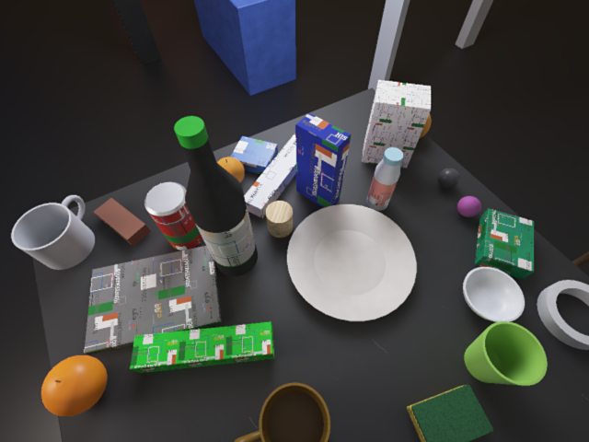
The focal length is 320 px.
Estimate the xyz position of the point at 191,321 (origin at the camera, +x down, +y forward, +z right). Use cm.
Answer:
(15.8, 50.9, -16.1)

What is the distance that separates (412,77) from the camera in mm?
1868

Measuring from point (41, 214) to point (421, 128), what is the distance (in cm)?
69.6

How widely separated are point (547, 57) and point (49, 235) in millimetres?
2608

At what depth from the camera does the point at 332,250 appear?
1.922 ft

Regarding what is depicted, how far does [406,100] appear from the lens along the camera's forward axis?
22.61 inches

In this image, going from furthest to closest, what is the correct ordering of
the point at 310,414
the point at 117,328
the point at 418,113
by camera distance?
the point at 418,113
the point at 117,328
the point at 310,414

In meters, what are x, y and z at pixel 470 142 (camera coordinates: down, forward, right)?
(-0.385, 1.587, 0.862)

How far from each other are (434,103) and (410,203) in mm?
1358

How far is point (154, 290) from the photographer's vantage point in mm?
537

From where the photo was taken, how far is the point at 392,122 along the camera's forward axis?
600mm

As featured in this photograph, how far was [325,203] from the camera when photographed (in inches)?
24.59

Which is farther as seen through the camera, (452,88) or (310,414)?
(452,88)

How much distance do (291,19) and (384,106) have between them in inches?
50.61

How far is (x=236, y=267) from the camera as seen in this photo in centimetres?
53.6

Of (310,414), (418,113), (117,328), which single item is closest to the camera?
(310,414)

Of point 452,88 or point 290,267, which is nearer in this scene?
point 290,267

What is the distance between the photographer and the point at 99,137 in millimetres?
1633

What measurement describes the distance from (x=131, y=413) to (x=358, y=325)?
0.35 meters

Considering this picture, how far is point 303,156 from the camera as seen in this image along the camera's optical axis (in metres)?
0.56

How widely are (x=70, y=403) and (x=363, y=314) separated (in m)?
0.41

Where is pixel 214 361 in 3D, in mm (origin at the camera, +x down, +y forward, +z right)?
(201, 465, -114)
